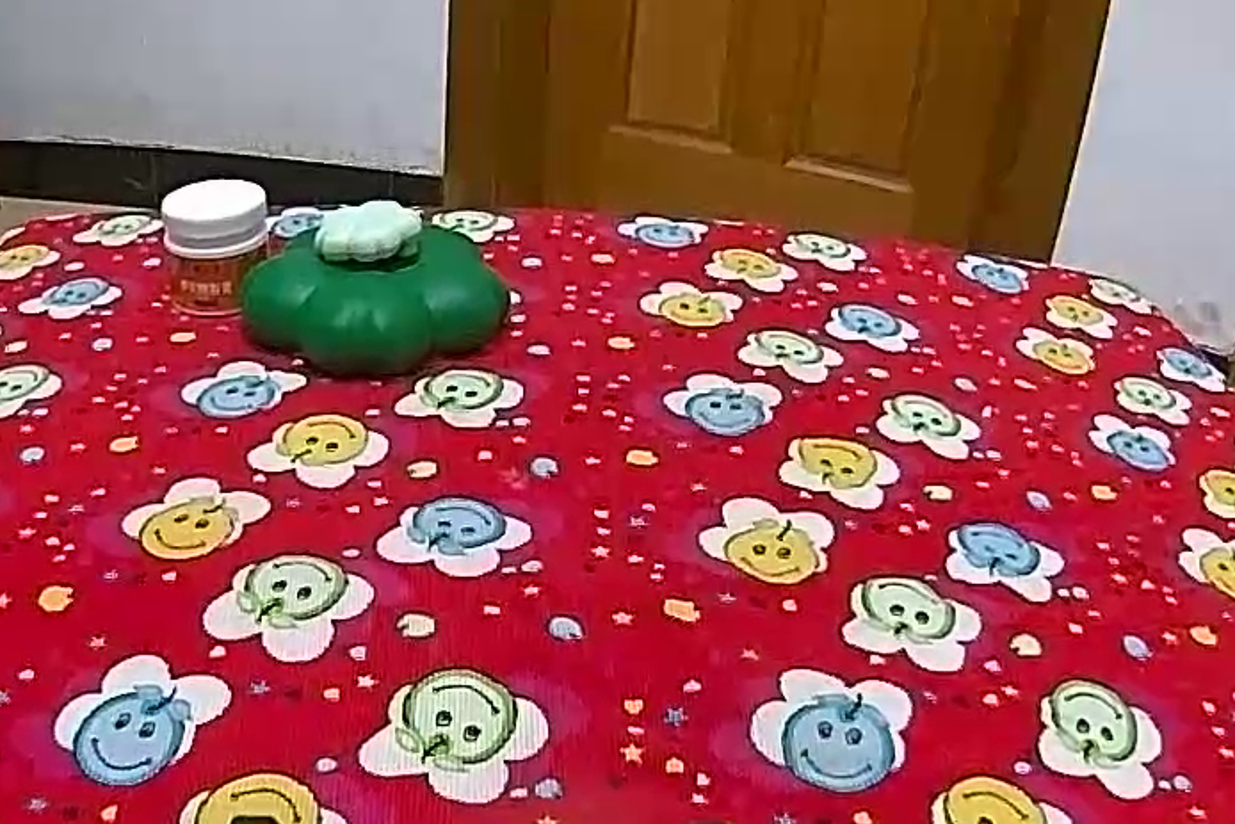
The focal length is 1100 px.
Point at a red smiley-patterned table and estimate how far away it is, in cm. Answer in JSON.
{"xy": [867, 531], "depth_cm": 30.6}
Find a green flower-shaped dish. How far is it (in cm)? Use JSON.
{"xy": [374, 308], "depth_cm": 36.0}
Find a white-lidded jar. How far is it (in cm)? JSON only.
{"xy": [214, 241], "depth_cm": 38.3}
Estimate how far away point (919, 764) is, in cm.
23.4
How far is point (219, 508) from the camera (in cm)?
30.2
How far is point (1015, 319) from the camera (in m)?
0.434
